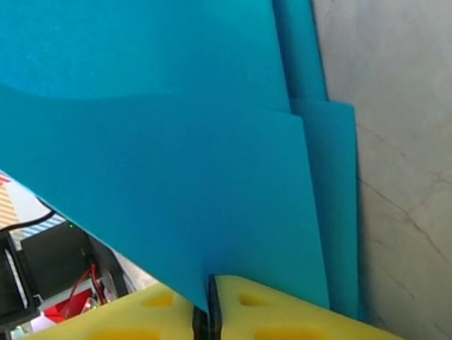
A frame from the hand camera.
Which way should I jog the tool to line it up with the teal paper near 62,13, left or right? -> Left
